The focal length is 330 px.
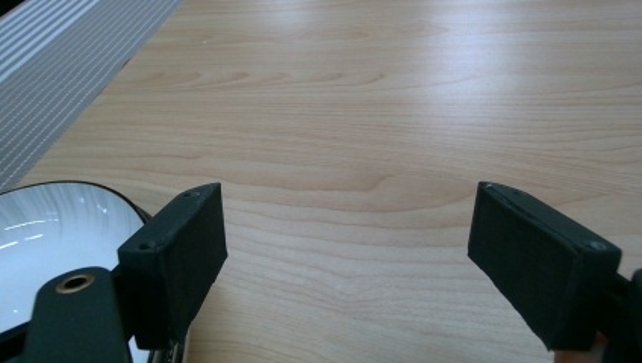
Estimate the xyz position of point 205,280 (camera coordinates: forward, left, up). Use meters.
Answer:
(0.082, 0.029, -0.025)

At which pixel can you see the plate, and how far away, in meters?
[46, 227], 0.179 meters

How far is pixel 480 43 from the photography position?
0.256 metres

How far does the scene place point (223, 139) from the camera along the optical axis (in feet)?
0.797

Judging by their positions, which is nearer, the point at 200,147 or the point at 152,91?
the point at 200,147

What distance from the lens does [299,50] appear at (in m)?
0.295

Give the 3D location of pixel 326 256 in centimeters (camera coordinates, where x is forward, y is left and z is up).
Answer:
(17.5, -0.3, -4.0)

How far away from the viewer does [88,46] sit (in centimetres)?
37.9

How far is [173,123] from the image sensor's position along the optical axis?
10.45 inches

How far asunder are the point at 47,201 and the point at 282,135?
0.461ft

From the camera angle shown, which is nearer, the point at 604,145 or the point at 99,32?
the point at 604,145

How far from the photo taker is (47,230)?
179 millimetres

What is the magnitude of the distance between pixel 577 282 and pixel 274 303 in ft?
0.435

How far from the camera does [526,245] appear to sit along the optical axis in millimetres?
74

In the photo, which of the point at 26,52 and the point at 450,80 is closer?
the point at 450,80

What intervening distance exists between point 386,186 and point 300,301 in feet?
0.266

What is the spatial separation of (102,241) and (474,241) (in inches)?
6.99

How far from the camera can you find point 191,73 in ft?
1.003
